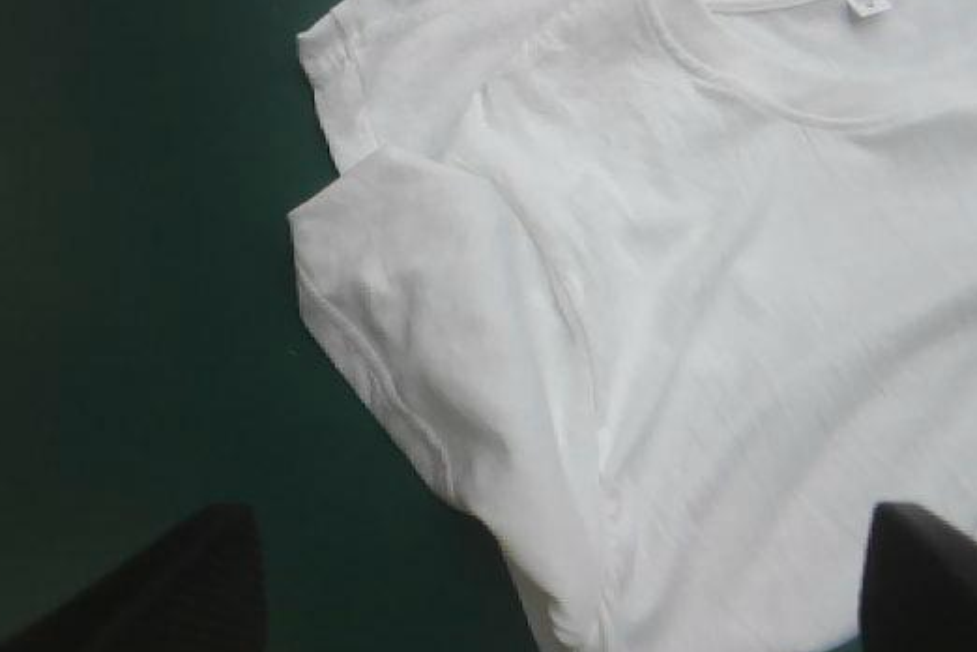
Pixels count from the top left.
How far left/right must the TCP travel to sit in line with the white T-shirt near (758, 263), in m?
0.078 right
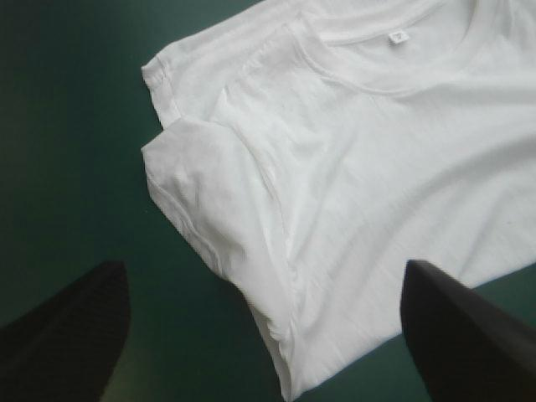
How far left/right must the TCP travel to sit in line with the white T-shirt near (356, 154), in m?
0.080 right
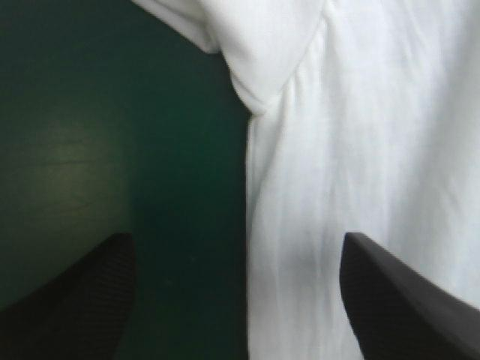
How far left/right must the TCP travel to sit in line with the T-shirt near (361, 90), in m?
0.043 right
